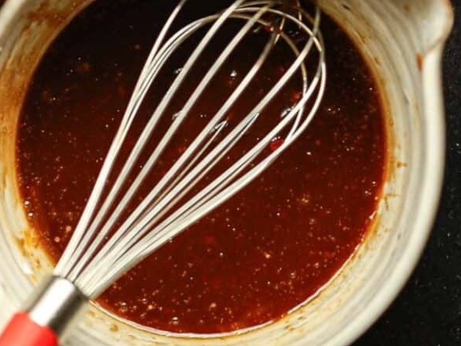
Question: Whats the length of the metal whisk wire located at (208, 146)
A rough figure will do. Say it as you would aloud.
Answer: Eleven centimetres.

Question: width of the metal whisk wire located at (208, 146)? A rough figure will do. Say it as you would aloud.
Answer: Five centimetres.

Question: What's the depth of the metal whisk wire located at (208, 146) in this frame? A rough figure will do. Say it as you would aloud.
Answer: Forty-two centimetres.

